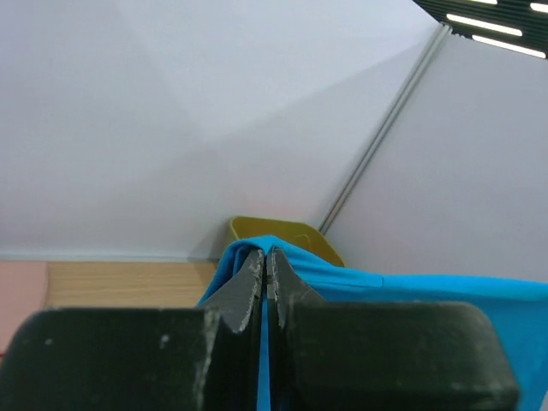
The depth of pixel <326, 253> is 119.9 centimetres.
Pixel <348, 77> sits 96.3 centimetres from the camera.
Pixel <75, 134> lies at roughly 73.3 centimetres from the camera.
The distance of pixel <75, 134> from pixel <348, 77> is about 72.1 centimetres.
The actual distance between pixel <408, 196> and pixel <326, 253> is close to 34.1 centimetres.
